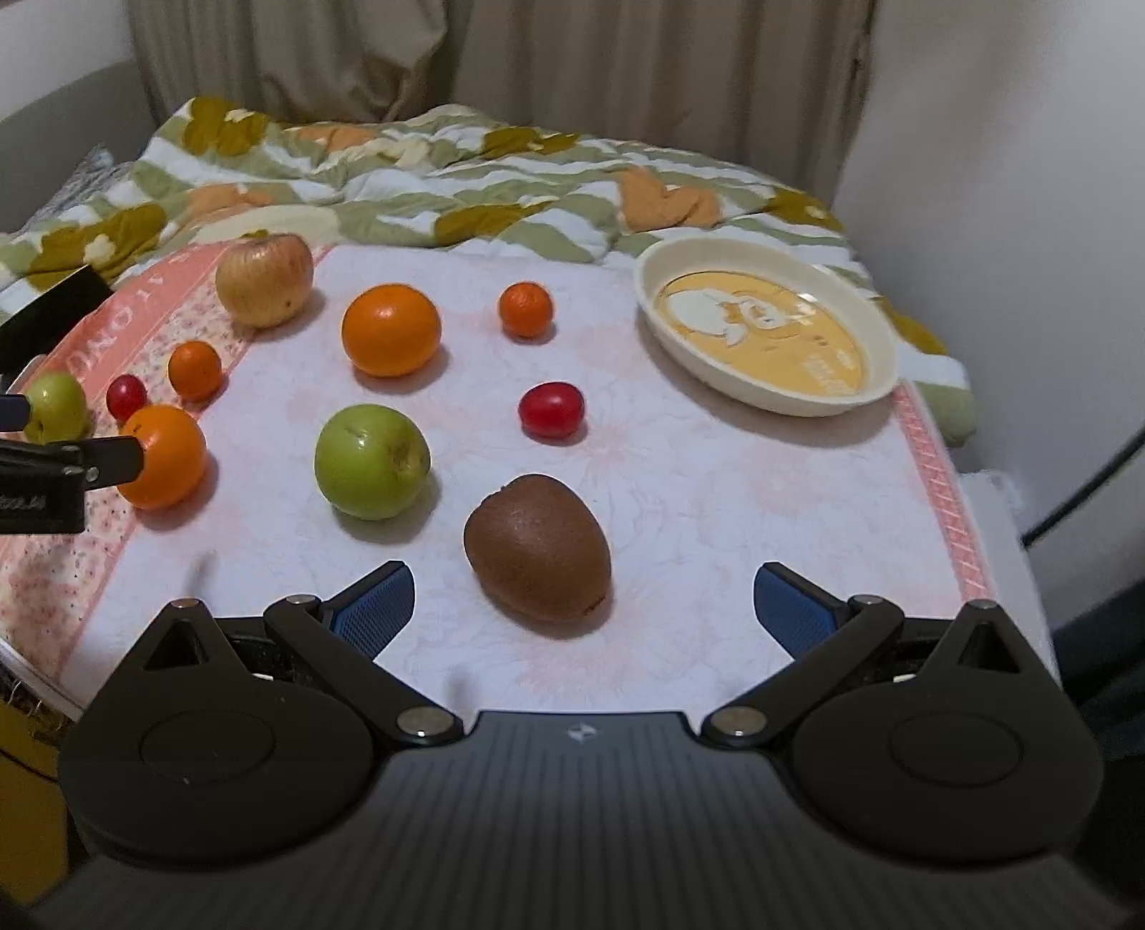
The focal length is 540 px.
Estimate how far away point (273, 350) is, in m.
0.316
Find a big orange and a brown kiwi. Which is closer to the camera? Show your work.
Big orange: at (391, 328), depth ≈ 28.0 cm
Brown kiwi: at (534, 544), depth ≈ 20.2 cm
Depths: 20.2 < 28.0
Closer: brown kiwi
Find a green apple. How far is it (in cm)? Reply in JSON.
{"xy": [371, 456], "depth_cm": 21.2}
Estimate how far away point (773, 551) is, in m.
0.252
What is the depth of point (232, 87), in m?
1.086
